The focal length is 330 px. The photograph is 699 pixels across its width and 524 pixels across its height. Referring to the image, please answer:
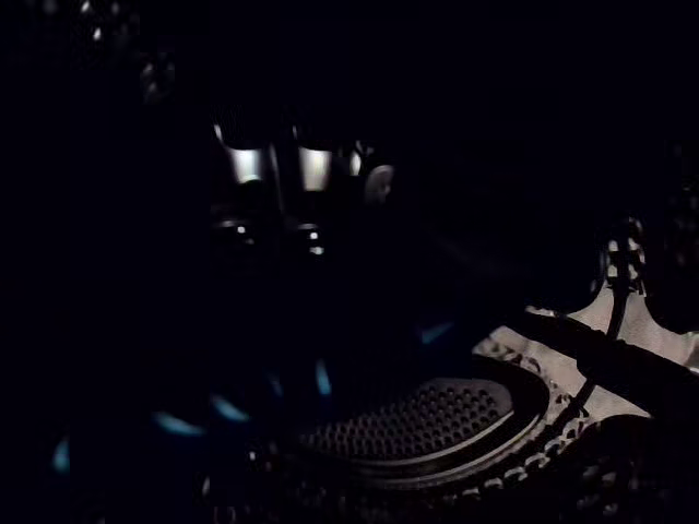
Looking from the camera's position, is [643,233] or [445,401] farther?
[445,401]

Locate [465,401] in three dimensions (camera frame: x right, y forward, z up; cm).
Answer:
(2.4, 7.4, -3.0)

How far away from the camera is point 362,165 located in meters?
0.098

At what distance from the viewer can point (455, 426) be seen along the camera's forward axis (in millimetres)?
73

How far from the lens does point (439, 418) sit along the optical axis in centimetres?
7.4

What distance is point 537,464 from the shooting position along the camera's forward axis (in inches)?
2.41

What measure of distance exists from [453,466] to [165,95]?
0.110 m

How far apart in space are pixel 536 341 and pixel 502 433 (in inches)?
0.81

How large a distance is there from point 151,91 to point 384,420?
0.098 metres

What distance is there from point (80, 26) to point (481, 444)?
0.120m

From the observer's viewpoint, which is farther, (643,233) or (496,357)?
(496,357)

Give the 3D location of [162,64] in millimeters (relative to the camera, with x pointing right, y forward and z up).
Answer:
(-47, 79, 49)

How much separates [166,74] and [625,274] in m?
0.109

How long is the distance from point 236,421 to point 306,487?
0.072ft

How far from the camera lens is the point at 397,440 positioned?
0.075 metres

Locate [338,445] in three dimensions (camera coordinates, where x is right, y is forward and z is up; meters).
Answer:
(-0.005, 0.080, -0.043)

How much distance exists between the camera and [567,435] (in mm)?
61

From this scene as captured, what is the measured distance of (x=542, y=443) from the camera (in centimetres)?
6.3

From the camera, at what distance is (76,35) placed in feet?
0.219

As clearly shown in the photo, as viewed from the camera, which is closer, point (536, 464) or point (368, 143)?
point (536, 464)

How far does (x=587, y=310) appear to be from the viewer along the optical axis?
6.4 centimetres
